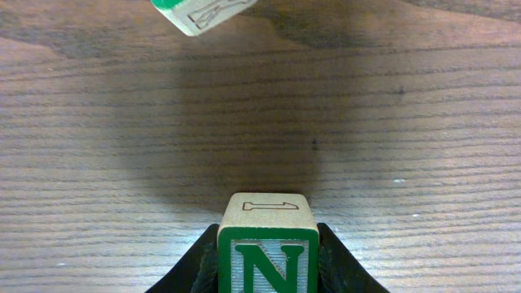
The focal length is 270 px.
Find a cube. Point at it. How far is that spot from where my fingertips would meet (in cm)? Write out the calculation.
Where the fingertips would meet: at (259, 240), depth ≈ 9.5 cm
Cube: at (269, 230), depth ≈ 7.5 cm
Forward = object depth - fingertip depth = 7.5 - 9.5 = -2.0 cm
Right of the fingertips ≈ 0.3 cm
Down from the fingertips ≈ -1.0 cm
Straight-line distance = √(forward² + right² + down²) = √((-2.0)² + 0.3² + (-1.0)²) = 2.3 cm
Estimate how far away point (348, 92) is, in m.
0.10
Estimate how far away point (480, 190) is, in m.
0.11
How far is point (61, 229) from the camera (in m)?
0.11
